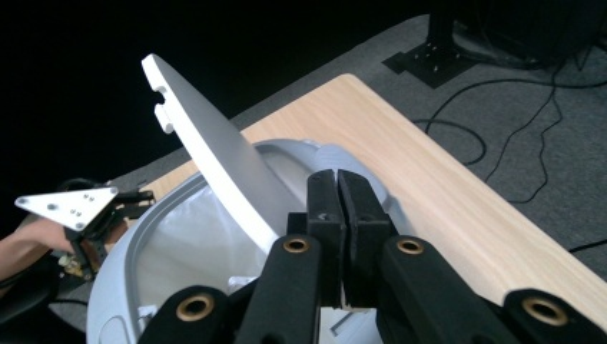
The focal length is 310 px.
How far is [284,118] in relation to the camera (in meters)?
0.625

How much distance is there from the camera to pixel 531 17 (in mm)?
1247

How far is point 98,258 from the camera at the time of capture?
1.304 ft

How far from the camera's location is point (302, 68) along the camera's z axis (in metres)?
1.502

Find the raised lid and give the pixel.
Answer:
(206, 151)

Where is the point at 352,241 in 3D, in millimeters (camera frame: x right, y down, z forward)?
(13, 17, 78)

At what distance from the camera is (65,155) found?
3.732ft

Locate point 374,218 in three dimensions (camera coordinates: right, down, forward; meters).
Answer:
(0.018, 0.011, 0.078)

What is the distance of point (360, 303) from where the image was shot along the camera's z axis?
0.079 m

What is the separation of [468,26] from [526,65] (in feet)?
1.044

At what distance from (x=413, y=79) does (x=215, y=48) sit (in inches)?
36.44

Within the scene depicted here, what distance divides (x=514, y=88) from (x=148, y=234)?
5.130ft

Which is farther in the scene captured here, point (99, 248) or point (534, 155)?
point (534, 155)

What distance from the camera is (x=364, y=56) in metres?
1.680

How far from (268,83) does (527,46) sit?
1145mm

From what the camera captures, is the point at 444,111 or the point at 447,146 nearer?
the point at 447,146

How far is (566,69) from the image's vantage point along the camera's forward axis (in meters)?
1.323

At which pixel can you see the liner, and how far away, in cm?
[185,251], 27.0 cm

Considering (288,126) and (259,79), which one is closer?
(288,126)
